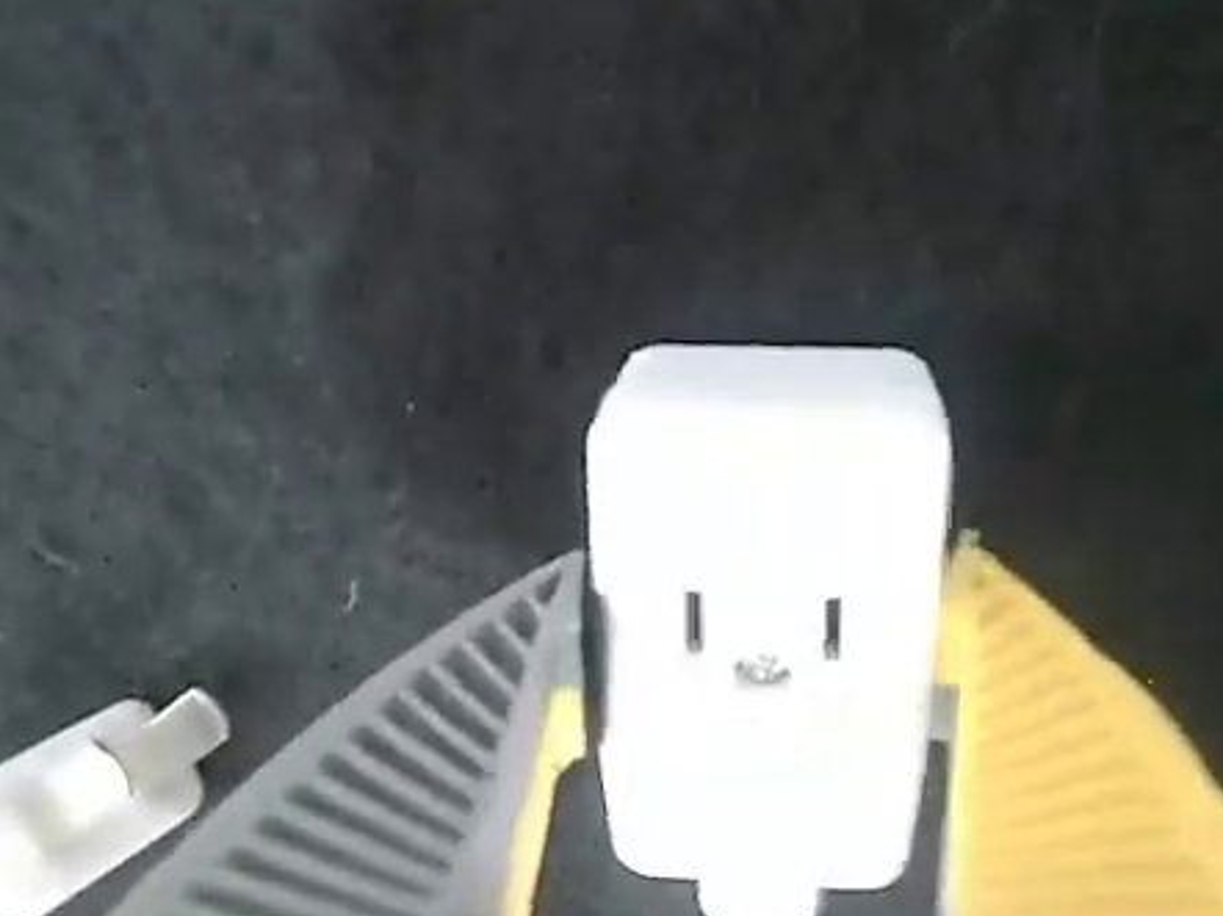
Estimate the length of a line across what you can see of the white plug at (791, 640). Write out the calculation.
Physical size ~ 2.8 cm
Edges: (607, 640), (933, 640)
Size in pixels = 933 - 607 = 326 px
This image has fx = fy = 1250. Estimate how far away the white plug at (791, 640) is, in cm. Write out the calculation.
Depth = focal length * physical size / size in pixels = 1250 * 2.8 / 326 = 10.7 cm
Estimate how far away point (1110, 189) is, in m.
0.115
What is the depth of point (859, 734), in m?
0.112
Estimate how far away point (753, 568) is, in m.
0.107
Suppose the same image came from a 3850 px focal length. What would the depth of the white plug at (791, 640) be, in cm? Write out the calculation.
Depth = focal length * physical size / size in pixels = 3850 * 2.8 / 326 = 33.1 cm
